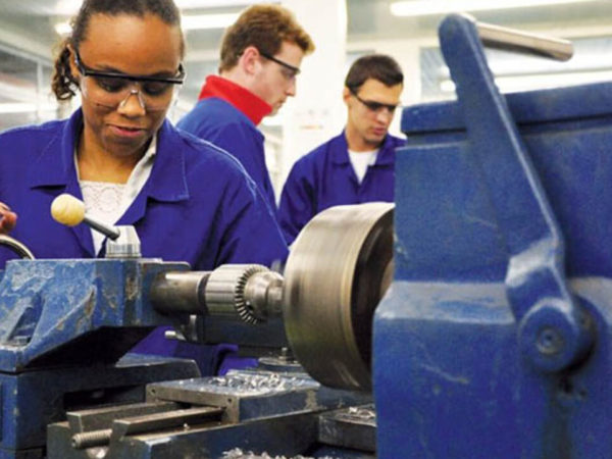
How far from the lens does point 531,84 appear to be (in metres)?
9.18

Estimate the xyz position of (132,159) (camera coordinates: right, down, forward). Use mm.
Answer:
(-306, -123, 1455)

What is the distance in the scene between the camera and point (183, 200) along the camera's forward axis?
141 centimetres

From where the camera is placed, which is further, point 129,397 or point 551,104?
point 129,397

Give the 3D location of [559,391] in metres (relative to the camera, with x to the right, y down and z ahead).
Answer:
(0.15, 0.10, 0.50)

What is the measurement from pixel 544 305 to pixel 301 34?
2.15 metres

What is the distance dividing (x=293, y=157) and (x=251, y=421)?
163 inches

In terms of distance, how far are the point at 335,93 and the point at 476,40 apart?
14.9 feet

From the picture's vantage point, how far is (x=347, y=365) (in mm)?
649

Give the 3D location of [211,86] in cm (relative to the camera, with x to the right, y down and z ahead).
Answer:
(-26, -40, 233)

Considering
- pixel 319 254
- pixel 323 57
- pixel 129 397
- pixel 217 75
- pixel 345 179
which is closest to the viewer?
pixel 319 254

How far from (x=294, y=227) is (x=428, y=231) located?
2.20 metres

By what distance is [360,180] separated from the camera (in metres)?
2.87

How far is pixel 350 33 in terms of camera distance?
7.52m

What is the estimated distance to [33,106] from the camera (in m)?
7.01

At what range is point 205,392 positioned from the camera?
2.72 ft

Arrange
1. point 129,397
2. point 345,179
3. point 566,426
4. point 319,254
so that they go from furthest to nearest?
1. point 345,179
2. point 129,397
3. point 319,254
4. point 566,426

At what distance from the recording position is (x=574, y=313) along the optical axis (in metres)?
0.49

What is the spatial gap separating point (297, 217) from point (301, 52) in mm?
558

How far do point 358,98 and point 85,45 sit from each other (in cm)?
165

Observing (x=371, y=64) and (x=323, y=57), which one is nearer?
(x=371, y=64)

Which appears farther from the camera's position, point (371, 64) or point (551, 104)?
point (371, 64)

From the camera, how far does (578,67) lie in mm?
8677
